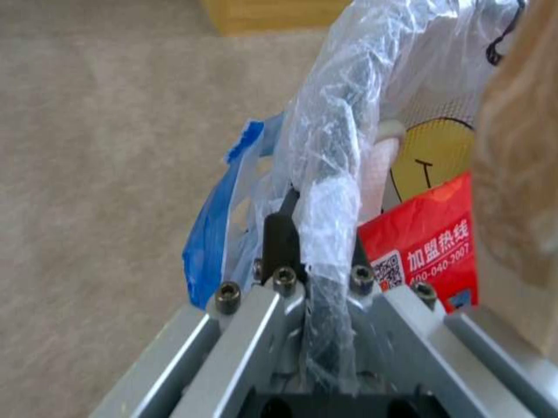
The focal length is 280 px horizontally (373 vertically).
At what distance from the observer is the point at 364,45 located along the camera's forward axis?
117 mm

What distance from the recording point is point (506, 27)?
5.53 inches

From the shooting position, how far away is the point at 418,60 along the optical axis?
0.143m

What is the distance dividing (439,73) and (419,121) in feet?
0.114

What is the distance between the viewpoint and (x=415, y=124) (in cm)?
19.1

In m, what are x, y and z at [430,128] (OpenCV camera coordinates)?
(0.104, -0.041, 0.192)

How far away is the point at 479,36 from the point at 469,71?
1.7cm

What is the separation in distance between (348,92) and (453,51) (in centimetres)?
7.5

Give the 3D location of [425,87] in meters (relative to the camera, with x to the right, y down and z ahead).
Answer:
(0.086, -0.053, 0.164)

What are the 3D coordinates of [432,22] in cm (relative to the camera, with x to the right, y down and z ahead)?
(7.0, -6.4, 12.9)

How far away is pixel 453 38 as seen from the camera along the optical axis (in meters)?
0.140

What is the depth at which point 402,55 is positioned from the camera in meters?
0.131

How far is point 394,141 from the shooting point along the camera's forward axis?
17.0cm

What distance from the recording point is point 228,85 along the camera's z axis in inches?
22.99

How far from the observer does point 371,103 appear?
4.45 inches

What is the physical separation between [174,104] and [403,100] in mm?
460

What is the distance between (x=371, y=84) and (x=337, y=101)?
14mm
